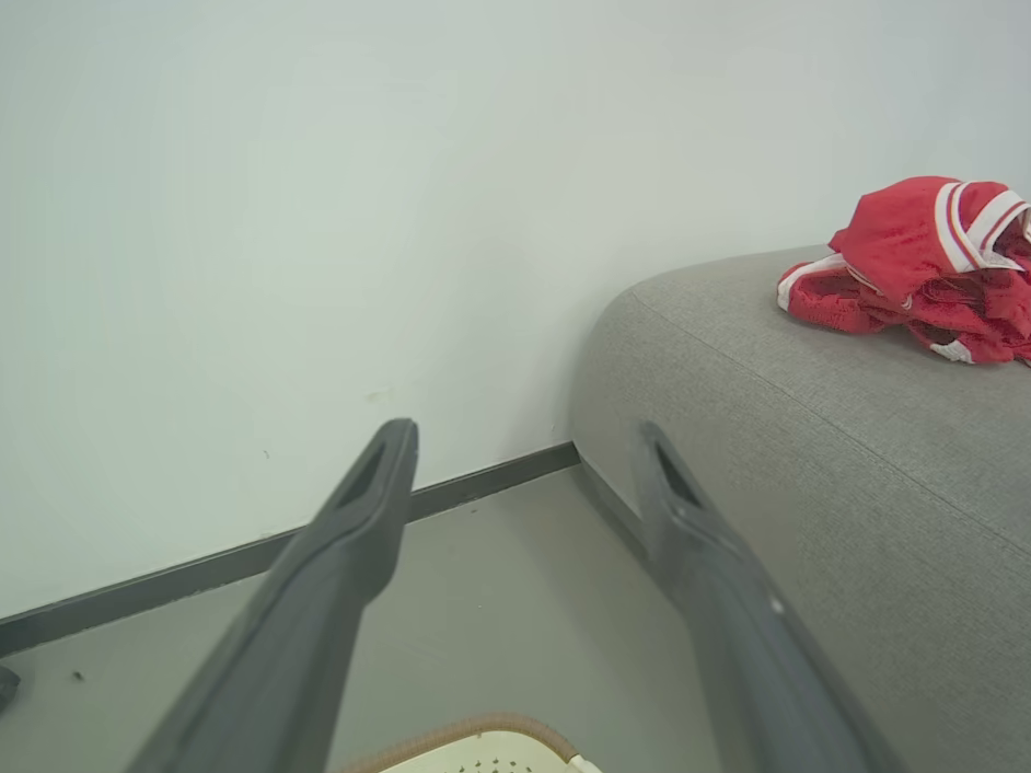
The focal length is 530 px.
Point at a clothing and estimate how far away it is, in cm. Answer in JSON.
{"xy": [943, 268], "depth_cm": 39.8}
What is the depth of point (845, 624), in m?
0.41
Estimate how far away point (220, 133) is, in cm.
41.2
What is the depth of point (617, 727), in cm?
53.6
